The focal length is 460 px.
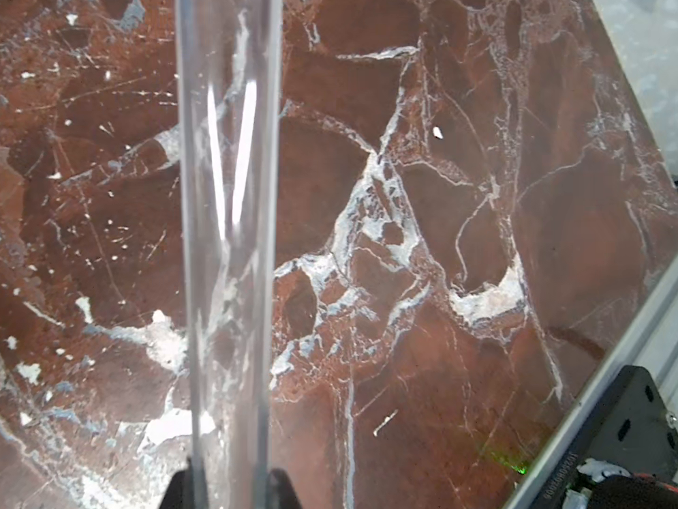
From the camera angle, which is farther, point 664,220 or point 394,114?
point 664,220

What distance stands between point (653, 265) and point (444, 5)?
0.238 m

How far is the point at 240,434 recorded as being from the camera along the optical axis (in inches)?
2.90

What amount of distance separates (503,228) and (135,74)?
22.6cm

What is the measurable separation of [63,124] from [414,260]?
0.183 metres

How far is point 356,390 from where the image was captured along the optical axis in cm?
23.2

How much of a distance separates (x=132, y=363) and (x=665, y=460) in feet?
1.140

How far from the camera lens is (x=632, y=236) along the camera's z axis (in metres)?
0.382

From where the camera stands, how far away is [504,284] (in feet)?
0.986

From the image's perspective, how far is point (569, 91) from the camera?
14.02 inches

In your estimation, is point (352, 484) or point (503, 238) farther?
point (503, 238)

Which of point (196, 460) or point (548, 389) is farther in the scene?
point (548, 389)

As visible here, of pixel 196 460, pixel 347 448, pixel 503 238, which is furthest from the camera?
pixel 503 238

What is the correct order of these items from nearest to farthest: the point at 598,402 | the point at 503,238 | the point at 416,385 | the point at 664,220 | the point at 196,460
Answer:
the point at 196,460 → the point at 416,385 → the point at 503,238 → the point at 598,402 → the point at 664,220

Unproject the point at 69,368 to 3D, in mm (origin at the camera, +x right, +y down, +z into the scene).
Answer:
(-101, 40, 156)

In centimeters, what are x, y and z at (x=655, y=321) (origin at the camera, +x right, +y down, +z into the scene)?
(21.3, 4.2, 38.8)

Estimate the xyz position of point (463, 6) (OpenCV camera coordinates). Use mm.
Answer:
(72, -143, 302)

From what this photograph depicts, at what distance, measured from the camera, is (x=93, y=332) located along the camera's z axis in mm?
161

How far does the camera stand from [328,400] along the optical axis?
22.3cm

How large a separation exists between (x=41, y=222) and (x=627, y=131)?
403mm

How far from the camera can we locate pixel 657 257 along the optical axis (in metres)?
0.399

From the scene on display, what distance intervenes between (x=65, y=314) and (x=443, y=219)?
0.202 metres

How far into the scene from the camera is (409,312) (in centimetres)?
25.6
